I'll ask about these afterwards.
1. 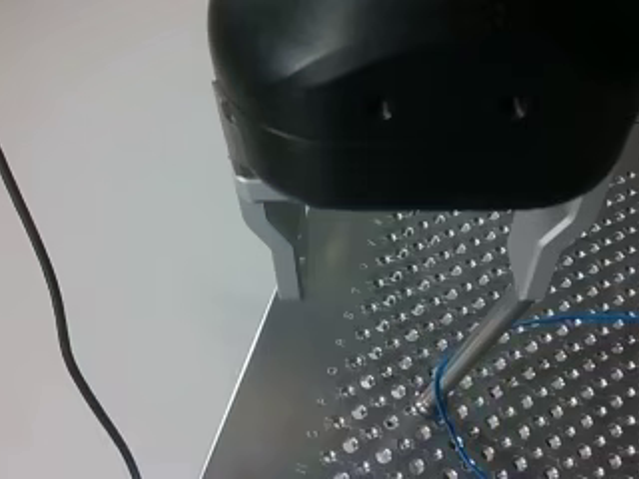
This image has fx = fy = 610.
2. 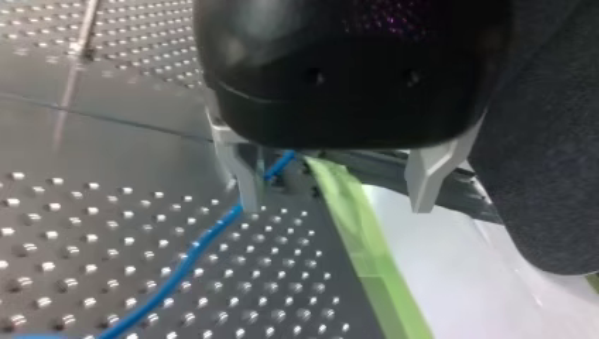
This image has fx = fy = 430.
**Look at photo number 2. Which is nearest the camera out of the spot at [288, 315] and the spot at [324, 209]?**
the spot at [288, 315]

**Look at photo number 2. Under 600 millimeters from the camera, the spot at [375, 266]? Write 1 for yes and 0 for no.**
1

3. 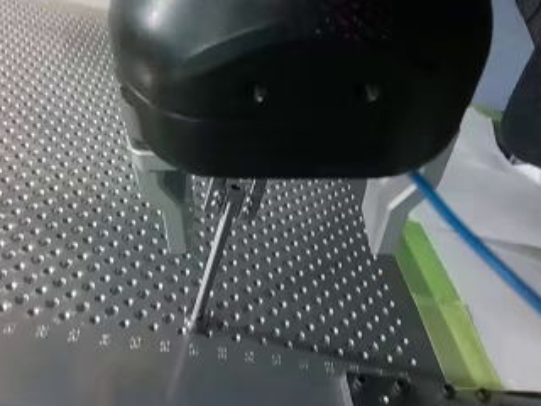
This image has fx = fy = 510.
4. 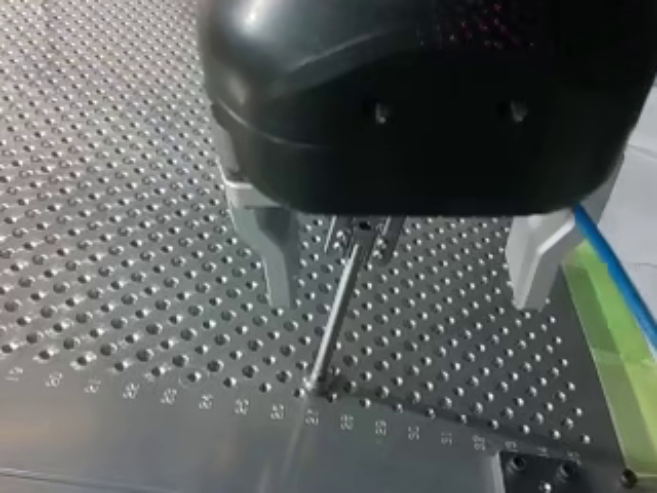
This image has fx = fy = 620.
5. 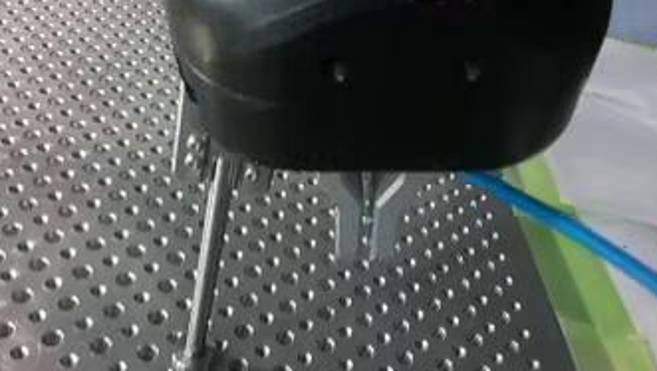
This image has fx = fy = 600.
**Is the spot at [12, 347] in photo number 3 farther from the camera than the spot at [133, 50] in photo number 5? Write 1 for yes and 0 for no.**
0

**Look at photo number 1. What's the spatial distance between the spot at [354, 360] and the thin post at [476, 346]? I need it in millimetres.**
about 107 millimeters

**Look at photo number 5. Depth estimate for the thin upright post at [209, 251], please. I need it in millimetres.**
about 219 millimeters

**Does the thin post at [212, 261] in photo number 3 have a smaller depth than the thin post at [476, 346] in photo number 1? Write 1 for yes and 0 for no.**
0

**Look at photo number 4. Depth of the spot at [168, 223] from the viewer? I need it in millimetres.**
about 450 millimeters

